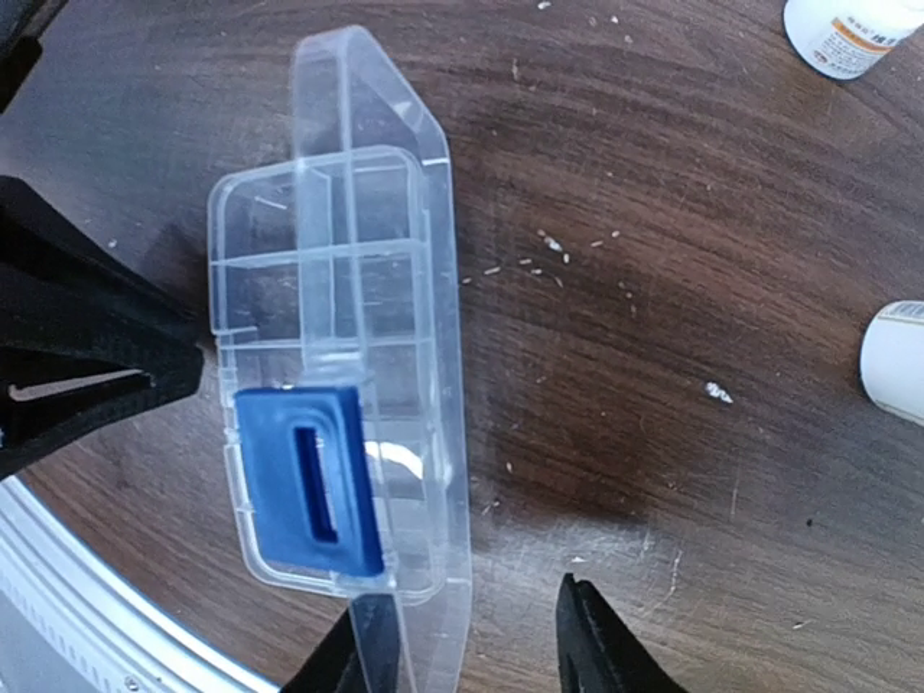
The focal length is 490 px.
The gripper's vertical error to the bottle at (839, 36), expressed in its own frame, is 5 inches up.
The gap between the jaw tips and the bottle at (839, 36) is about 7 inches.
